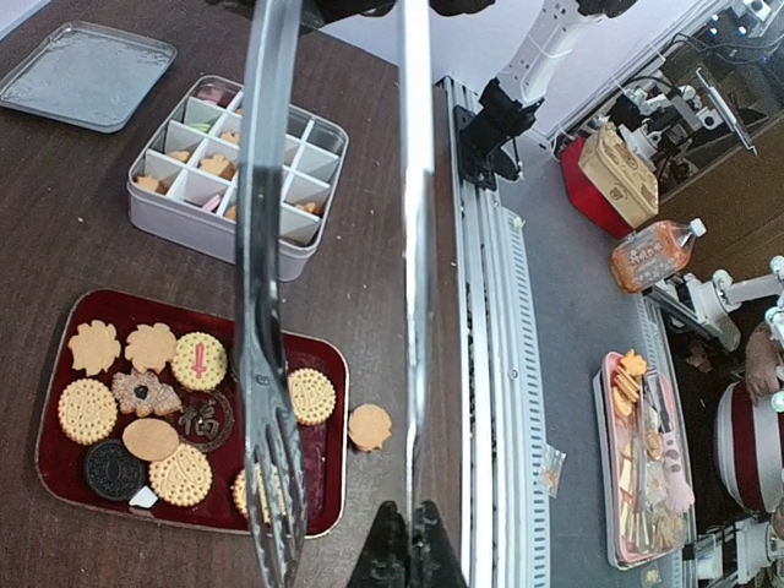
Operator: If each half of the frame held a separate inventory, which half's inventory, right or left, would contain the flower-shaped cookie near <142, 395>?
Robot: Left
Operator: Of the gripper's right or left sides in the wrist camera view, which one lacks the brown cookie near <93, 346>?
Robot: Right
